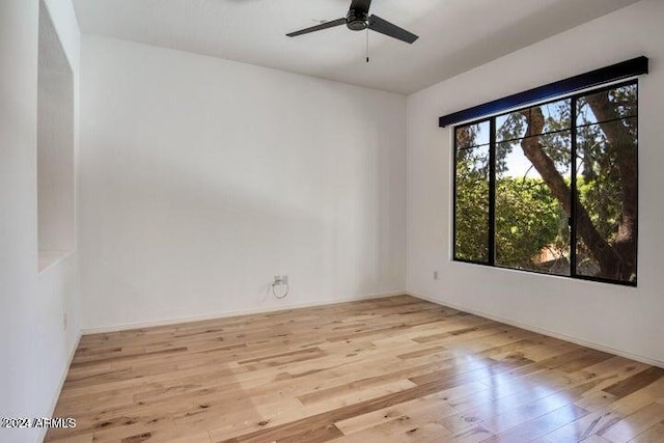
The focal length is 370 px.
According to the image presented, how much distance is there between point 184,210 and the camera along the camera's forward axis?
3.92 m

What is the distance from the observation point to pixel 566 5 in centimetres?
300

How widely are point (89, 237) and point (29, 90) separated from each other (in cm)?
215

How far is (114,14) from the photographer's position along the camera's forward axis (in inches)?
125

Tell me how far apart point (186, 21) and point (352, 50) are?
63.9 inches

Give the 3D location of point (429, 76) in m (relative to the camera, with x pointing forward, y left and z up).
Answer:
(4.61, -1.21, 1.81)

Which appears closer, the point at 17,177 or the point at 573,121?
the point at 17,177

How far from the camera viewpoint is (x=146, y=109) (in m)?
3.75

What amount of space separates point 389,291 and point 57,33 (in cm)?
444

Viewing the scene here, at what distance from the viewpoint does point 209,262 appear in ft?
13.2

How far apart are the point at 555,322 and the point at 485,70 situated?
110 inches

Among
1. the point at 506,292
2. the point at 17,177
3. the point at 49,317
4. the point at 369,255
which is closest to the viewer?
the point at 17,177

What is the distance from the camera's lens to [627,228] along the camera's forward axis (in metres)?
3.11

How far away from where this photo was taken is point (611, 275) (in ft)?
10.5

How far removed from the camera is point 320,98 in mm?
4699

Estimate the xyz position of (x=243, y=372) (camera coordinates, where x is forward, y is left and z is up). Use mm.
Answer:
(2715, 650, -1110)

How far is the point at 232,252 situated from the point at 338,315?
1.40 m

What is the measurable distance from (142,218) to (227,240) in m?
0.88

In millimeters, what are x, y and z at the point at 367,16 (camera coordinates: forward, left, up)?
(2598, -251, 1440)

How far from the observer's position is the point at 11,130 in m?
1.46

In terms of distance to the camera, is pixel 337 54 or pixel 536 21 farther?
pixel 337 54

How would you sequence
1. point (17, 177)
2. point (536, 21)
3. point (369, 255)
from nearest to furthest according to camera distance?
point (17, 177), point (536, 21), point (369, 255)

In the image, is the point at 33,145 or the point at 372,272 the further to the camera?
the point at 372,272
